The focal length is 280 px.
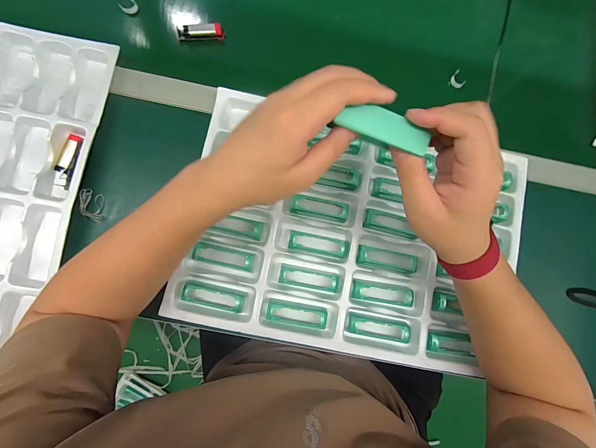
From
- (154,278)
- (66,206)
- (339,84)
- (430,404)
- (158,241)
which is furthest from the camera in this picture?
(430,404)

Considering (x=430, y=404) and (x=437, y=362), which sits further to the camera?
(x=430, y=404)

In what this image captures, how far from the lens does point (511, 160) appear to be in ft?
1.349

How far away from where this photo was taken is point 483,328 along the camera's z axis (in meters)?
0.305

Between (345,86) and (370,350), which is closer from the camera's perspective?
(345,86)

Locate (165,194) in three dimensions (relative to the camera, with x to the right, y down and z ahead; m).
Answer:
(-0.117, -0.026, 0.247)

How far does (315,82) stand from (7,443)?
0.977 feet

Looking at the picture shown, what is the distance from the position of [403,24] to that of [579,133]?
36.2 cm

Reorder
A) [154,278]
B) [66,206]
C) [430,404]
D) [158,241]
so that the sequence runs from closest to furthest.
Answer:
[158,241]
[154,278]
[66,206]
[430,404]

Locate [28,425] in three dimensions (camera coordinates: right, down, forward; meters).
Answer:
(-0.172, 0.129, 0.181)

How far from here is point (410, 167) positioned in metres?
0.227

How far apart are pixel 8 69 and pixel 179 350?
981mm

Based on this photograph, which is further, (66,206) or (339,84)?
(66,206)

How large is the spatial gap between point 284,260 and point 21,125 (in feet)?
1.321

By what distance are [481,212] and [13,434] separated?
35.2 cm

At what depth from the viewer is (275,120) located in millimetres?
195

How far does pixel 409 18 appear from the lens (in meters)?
0.507

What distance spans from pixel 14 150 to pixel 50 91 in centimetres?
9.7

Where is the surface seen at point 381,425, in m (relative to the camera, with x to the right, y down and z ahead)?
(0.089, 0.215, 0.302)

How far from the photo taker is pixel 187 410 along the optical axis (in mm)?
230

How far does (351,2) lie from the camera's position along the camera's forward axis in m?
0.531

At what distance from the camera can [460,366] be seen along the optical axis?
0.362 metres

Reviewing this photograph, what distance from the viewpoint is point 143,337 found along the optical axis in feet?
3.577
